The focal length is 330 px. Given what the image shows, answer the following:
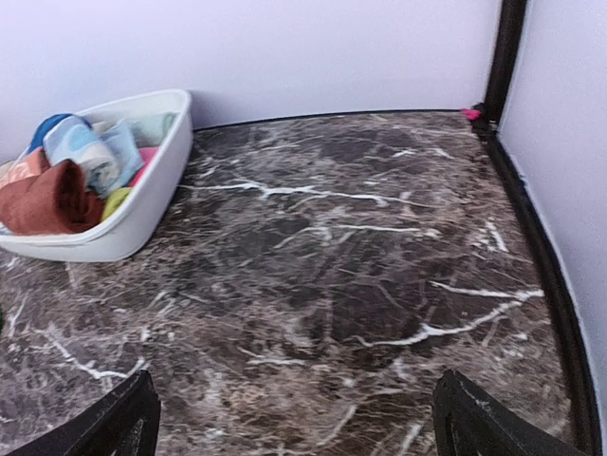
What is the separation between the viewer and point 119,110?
0.446 meters

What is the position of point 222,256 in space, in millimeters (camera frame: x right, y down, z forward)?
(-75, 29, 330)

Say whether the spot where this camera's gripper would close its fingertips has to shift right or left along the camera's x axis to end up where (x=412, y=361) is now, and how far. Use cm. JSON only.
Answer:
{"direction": "right", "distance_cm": 9.5}

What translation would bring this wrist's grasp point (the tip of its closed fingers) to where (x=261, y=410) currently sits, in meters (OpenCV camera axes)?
(-0.027, 0.094, 0.138)

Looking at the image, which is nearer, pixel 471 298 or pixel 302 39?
pixel 471 298

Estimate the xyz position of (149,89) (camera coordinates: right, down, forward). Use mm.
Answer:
(-232, -222, 453)

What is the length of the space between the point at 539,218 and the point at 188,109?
481mm

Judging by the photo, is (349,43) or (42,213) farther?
(349,43)

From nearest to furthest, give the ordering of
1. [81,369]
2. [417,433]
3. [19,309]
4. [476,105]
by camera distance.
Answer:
[417,433]
[81,369]
[19,309]
[476,105]

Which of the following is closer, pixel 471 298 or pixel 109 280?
pixel 471 298

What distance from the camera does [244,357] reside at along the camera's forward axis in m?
0.262

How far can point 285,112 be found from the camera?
1.600 ft

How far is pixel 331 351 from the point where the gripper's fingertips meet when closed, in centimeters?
17.1

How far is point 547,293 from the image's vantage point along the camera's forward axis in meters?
0.247

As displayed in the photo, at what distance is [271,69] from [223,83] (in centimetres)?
7.7

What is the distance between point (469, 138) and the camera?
15.14 inches

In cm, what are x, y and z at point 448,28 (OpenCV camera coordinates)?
(21.1, -27.4, 35.5)

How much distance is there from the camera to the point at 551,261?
291 millimetres

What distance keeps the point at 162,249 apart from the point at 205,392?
172 mm

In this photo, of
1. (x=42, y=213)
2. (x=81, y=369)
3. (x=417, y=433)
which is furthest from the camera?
(x=81, y=369)

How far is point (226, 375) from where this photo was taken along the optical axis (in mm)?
254

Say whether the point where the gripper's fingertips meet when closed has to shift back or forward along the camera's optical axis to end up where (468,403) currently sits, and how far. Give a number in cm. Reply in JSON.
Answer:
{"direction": "back", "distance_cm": 2.2}

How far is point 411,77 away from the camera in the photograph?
42.2cm

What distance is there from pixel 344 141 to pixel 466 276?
0.763 ft

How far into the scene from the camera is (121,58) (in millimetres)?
405

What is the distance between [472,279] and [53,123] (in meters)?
0.559

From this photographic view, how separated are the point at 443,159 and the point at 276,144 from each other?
0.219 metres
